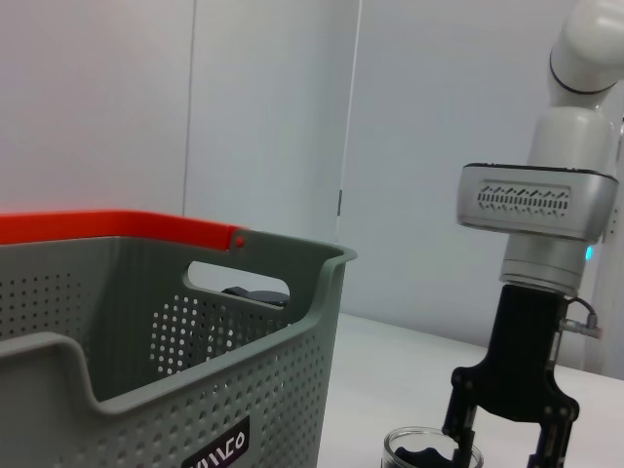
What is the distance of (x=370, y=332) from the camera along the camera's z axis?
0.911 m

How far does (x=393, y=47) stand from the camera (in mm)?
929

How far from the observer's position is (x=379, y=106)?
94.7cm

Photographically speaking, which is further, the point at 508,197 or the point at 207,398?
the point at 508,197

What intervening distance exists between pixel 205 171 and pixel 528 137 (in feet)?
1.576

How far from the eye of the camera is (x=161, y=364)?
55.8 cm

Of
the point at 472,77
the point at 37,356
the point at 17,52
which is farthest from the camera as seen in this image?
the point at 472,77

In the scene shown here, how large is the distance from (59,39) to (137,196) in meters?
0.163

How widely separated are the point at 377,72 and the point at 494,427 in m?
0.566

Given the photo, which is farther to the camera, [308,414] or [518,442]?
[518,442]

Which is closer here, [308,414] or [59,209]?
[308,414]

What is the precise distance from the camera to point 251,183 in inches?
29.87

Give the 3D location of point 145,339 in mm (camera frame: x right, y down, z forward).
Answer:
(-151, 96, 562)

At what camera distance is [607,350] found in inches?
33.95

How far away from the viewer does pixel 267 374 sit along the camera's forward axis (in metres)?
0.350

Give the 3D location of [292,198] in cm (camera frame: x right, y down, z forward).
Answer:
(-2.0, -5.8, 85.3)

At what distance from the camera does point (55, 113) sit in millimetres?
499

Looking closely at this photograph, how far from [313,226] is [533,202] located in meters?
0.535

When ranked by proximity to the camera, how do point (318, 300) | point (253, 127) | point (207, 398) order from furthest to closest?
point (253, 127) → point (318, 300) → point (207, 398)

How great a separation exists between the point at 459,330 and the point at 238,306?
51.1 centimetres

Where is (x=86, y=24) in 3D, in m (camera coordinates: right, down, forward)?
(-0.186, -0.181, 0.509)

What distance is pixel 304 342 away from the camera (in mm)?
390

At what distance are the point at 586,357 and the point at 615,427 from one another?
22.3cm
